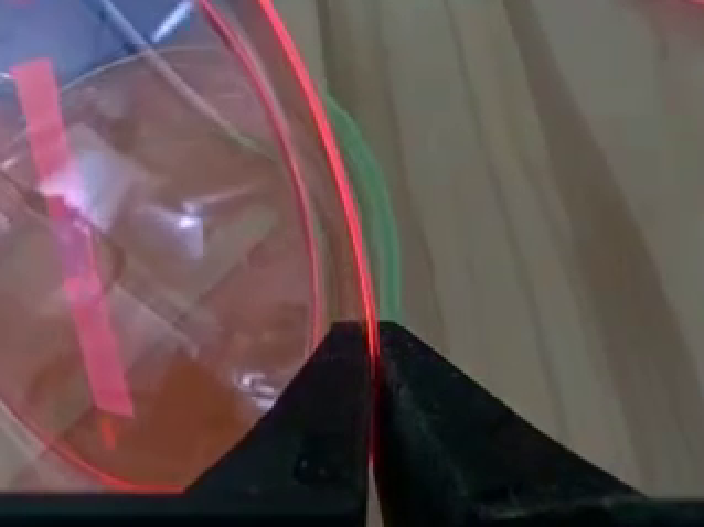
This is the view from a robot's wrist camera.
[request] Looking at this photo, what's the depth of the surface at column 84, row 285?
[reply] 135 mm
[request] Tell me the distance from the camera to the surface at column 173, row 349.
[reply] 129 mm
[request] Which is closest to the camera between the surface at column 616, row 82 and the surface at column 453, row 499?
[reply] the surface at column 453, row 499
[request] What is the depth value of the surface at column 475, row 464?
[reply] 66 mm
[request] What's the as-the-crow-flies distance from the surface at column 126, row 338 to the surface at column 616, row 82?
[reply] 259 mm
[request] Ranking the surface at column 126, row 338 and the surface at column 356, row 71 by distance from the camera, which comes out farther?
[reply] the surface at column 356, row 71
